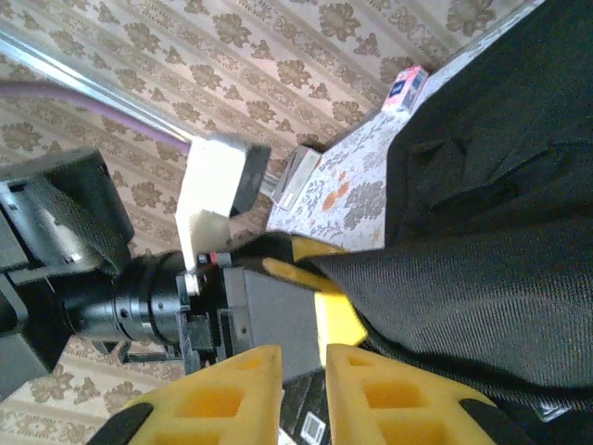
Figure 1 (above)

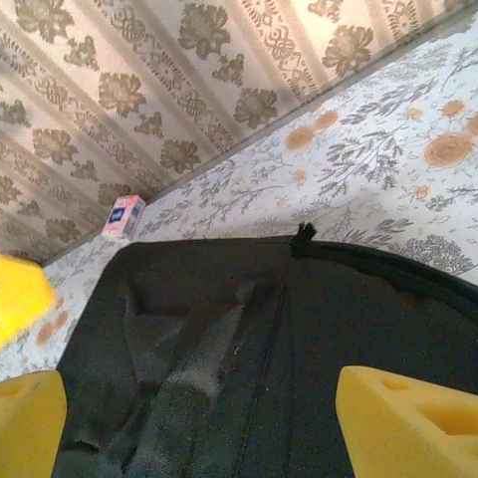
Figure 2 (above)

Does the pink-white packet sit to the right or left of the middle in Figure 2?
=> Left.
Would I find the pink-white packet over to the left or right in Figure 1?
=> Right.
